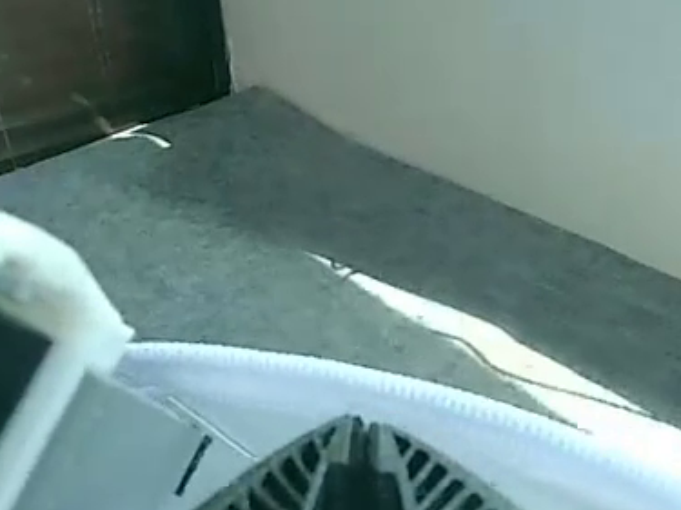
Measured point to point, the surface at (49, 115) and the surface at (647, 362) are fifty-three centimetres apart.
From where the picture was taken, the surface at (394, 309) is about forty-six centimetres away.
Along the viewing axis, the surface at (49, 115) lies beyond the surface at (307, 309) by twenty-five centimetres.
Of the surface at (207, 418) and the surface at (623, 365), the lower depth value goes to the surface at (207, 418).
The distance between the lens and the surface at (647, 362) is forty centimetres.
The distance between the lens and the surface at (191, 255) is fifty-one centimetres.
